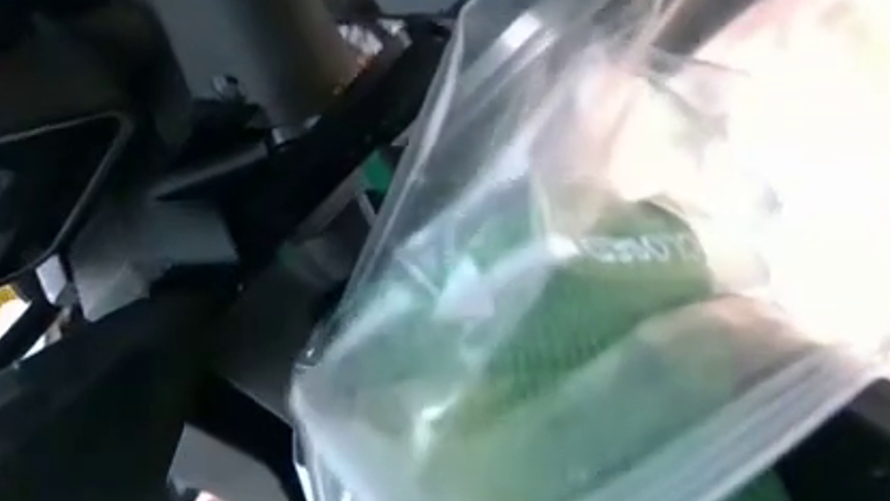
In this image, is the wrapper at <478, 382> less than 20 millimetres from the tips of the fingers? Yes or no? No
